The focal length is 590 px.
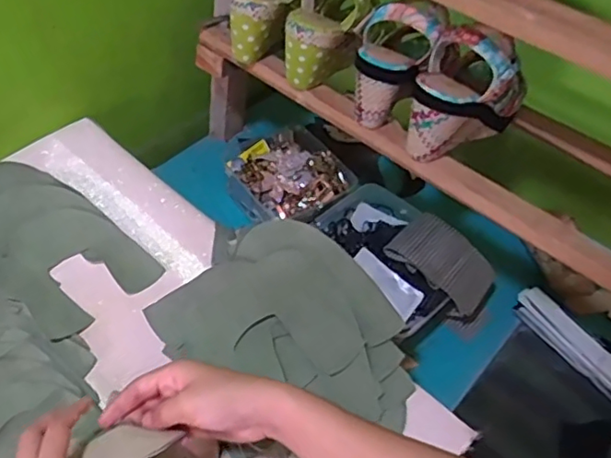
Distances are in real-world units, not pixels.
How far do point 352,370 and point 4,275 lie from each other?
0.390 metres

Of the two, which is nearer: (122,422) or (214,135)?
(122,422)

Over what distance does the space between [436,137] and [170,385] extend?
0.381 metres

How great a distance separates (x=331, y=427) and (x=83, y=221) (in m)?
0.417

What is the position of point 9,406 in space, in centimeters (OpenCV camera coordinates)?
(-28.1, 17.0, 52.5)

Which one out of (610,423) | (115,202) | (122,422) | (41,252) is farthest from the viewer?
(610,423)

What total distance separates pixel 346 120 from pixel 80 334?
0.393 m

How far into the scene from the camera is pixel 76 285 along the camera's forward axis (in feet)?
2.082

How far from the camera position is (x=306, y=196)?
874mm

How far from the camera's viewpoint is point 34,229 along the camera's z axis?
661 millimetres

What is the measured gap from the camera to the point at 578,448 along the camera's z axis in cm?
75.8

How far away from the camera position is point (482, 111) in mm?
675

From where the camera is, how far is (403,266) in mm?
794

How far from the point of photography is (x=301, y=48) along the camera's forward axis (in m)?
0.676

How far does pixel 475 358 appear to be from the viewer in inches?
32.52

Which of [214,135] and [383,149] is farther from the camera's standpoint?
[214,135]

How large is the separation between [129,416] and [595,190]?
762mm

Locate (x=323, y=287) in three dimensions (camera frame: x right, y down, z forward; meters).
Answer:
(0.016, 0.060, 0.610)

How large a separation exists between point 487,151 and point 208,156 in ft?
1.518

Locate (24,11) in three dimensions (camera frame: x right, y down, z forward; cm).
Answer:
(-32.8, -25.5, 63.9)

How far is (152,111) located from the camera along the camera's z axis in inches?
36.19

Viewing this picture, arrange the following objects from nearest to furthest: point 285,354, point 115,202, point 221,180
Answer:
point 285,354 < point 115,202 < point 221,180
